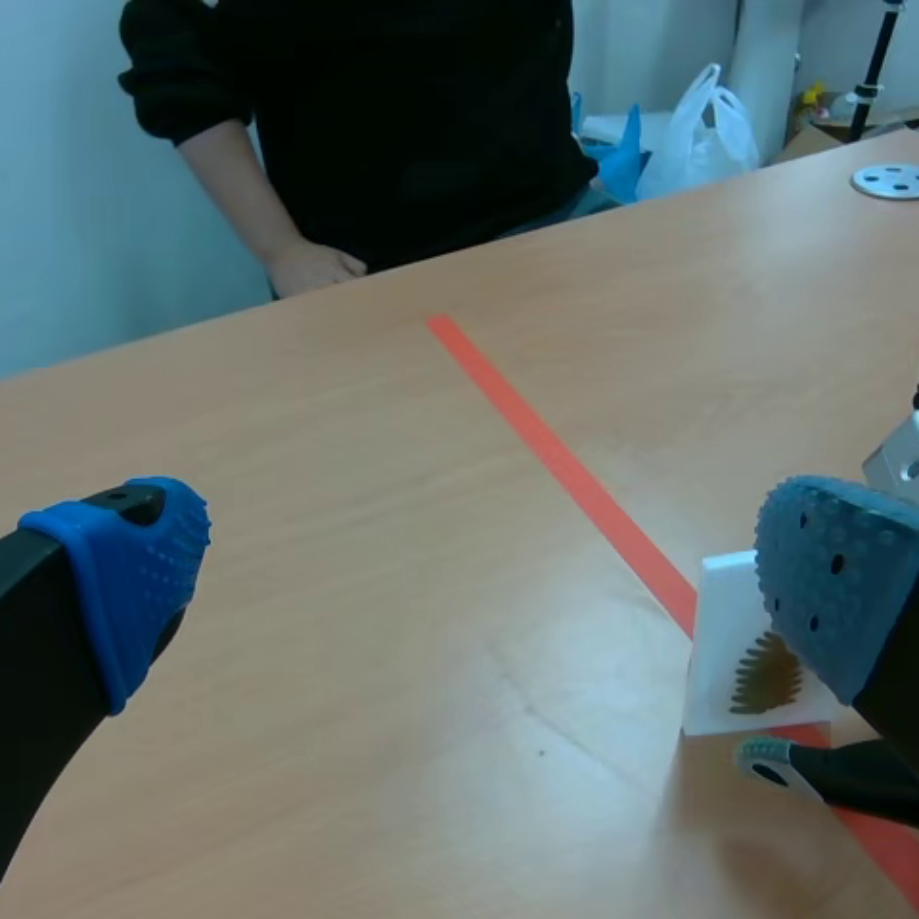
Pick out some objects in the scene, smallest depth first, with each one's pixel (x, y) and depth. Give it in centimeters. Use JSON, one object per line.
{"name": "white plastic bag", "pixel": [690, 156], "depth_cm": 191.6}
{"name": "blue plastic bag", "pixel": [621, 165], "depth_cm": 191.7}

